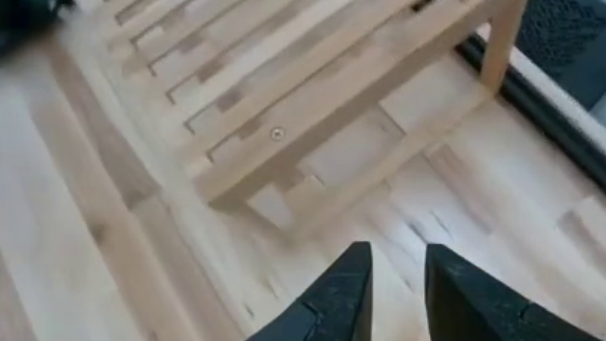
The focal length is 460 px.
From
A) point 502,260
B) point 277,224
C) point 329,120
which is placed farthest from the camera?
point 277,224

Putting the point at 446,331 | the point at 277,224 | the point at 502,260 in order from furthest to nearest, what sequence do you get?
the point at 277,224
the point at 502,260
the point at 446,331

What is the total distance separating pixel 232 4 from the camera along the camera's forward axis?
1.006 ft

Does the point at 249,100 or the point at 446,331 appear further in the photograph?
the point at 249,100

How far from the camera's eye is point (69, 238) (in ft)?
1.60

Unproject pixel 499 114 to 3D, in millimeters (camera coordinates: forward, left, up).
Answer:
(416, -183, 52)

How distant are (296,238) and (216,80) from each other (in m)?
0.18

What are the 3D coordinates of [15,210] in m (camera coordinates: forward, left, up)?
(0.518, 0.296, -0.042)

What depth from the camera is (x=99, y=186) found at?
1.651ft

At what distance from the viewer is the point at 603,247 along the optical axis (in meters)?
0.35

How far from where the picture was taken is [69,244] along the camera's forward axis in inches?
19.13

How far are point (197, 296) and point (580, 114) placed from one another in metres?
0.38

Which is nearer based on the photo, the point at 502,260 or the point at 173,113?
the point at 173,113

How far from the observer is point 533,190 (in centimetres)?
38.5

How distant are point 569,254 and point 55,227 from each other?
1.603 ft

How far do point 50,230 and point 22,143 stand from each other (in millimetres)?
117

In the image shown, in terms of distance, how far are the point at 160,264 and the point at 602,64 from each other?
672mm

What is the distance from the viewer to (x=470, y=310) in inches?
2.73

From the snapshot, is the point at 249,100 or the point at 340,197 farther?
the point at 340,197

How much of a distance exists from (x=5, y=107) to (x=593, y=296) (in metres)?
0.64

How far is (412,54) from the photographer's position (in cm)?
27.7

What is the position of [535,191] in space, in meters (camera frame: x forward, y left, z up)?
(0.384, -0.203, -0.019)

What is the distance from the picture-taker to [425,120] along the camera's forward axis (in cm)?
43.3
